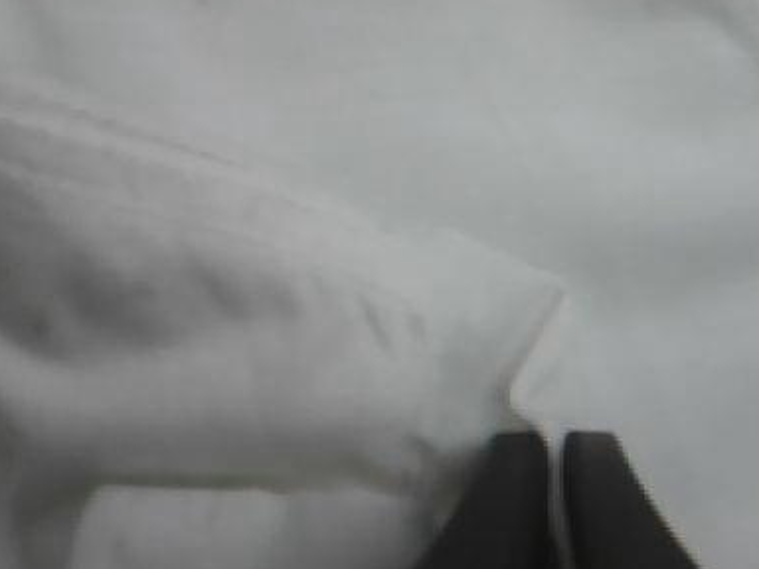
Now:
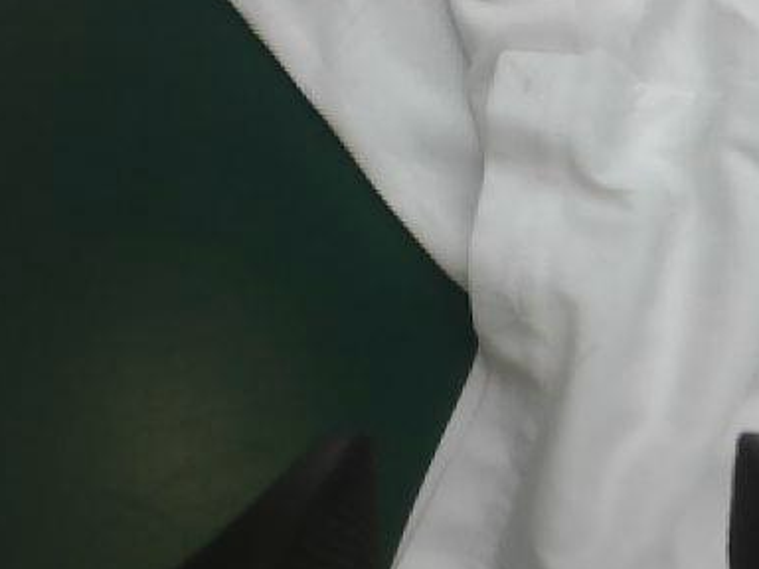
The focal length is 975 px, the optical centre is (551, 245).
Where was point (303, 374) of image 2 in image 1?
out of view
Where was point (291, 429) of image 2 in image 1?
out of view
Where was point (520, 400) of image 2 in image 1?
out of view
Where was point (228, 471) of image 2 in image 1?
out of view
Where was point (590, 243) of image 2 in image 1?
out of view
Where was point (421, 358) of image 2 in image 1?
out of view
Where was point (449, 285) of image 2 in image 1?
out of view
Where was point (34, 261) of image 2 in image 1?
out of view
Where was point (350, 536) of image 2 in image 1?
on the gripper
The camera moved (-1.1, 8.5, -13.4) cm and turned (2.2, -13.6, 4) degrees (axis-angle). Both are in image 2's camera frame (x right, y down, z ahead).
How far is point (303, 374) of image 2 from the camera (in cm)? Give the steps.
In image 1: out of view, so can't triangulate
Estimated depth ~ 26.8 cm
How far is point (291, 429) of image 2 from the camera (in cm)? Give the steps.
In image 1: out of view, so can't triangulate
Estimated depth ~ 26.8 cm
